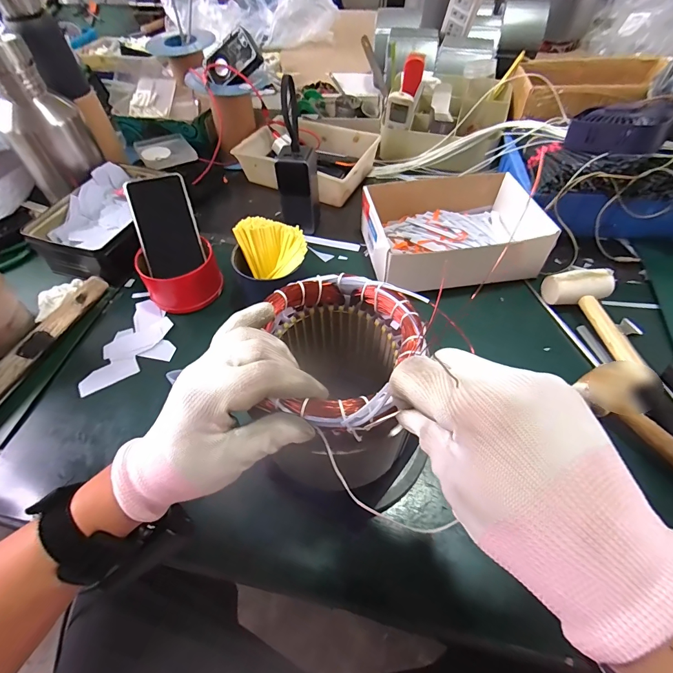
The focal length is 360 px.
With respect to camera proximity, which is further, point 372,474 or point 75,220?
point 75,220

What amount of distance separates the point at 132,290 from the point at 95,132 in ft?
1.22

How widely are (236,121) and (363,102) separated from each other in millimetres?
296

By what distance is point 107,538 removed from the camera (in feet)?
0.78

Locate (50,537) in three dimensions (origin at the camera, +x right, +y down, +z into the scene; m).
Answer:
(-0.182, 0.128, 0.229)

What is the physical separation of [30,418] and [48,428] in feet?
0.10

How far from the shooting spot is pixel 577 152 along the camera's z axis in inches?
21.16

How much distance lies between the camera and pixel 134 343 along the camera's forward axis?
1.581 feet

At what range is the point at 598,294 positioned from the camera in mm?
487

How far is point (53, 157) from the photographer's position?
0.59 m

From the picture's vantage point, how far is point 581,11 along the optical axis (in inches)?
41.12

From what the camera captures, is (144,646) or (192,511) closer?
(192,511)

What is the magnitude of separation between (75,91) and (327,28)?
84.9cm

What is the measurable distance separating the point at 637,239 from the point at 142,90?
99.3 cm

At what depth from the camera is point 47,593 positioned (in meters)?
0.23

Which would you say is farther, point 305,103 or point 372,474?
point 305,103

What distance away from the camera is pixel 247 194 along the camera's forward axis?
0.71m

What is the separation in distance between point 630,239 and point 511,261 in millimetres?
279

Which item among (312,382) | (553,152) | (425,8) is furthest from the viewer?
(425,8)

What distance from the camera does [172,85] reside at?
74.2 centimetres

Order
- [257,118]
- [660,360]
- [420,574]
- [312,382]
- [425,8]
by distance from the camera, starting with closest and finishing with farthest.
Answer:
[312,382], [420,574], [660,360], [257,118], [425,8]

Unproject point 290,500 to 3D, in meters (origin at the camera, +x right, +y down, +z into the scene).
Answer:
(-0.045, 0.161, 0.355)

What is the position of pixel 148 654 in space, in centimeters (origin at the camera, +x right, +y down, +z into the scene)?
(-20.7, 35.0, 39.7)
